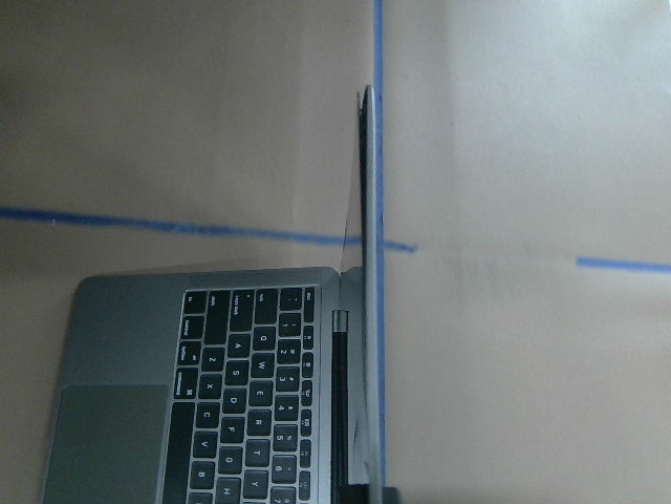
Does the point at (149, 78) sit beyond the 0.2 meters mark from the camera? Write 1 for yes and 0 for no. 1
Straight-line distance, the point at (106, 226) to the point at (312, 465)? 0.256 meters
Which one is less deep in the scene, the point at (312, 465) or the point at (106, 226)? The point at (312, 465)
Depth check: which is nearer the camera, the point at (197, 374) or the point at (474, 247)? The point at (197, 374)
